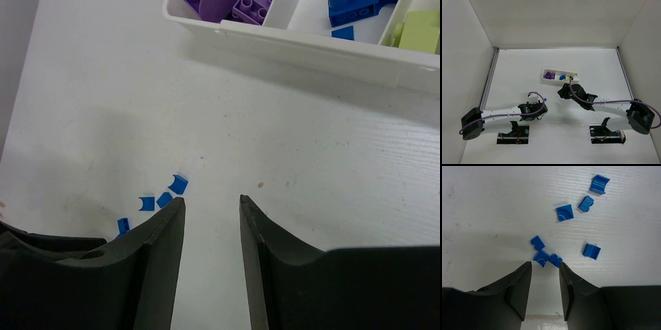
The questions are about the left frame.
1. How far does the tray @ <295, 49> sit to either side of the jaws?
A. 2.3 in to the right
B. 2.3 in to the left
A
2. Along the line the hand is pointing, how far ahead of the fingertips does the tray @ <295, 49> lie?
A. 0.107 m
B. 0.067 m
A
